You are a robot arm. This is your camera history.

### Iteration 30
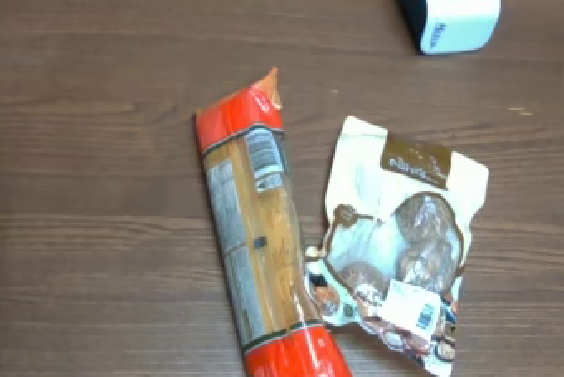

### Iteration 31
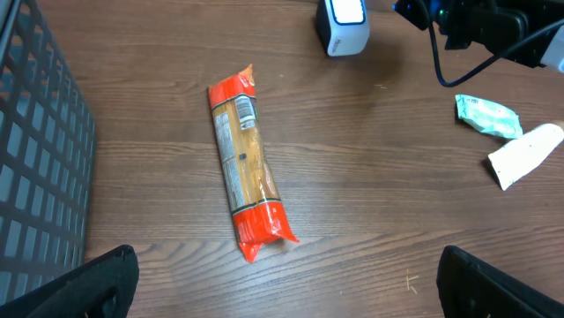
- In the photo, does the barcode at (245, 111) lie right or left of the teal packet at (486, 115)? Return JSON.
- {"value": "left"}
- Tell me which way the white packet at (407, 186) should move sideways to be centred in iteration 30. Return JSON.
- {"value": "left"}
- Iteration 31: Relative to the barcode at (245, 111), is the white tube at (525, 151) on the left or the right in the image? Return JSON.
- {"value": "right"}
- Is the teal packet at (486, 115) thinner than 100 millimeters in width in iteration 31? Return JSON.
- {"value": true}
